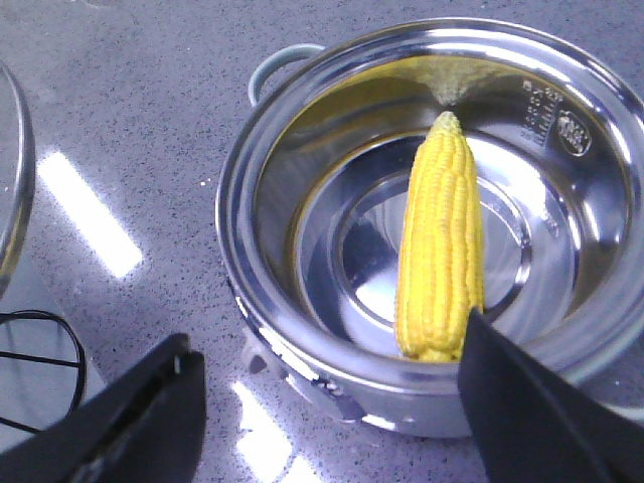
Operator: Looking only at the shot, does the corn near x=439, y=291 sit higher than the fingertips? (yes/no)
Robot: Yes.
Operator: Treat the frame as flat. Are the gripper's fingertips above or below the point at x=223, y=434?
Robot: Above.
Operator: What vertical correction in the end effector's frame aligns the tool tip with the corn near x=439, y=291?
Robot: Down by 5.6 centimetres.
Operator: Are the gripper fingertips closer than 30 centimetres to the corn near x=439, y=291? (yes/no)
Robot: Yes.
